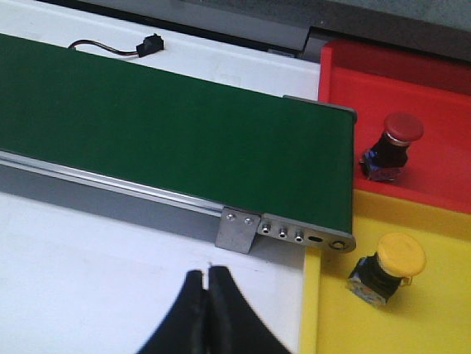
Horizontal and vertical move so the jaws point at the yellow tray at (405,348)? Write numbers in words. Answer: One hundred sixty-nine millimetres right, one hundred eighty-two millimetres down
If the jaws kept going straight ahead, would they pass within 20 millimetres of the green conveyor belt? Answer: No
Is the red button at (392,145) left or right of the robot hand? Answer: Right
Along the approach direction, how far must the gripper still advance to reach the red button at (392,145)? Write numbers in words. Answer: Three hundred three millimetres
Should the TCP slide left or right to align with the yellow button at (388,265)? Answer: Right
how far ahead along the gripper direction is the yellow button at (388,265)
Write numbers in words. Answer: One hundred eighty-one millimetres
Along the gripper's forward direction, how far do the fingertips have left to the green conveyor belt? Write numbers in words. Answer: Two hundred seventy-seven millimetres
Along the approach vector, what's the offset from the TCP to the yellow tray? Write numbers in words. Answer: One hundred eighty-seven millimetres
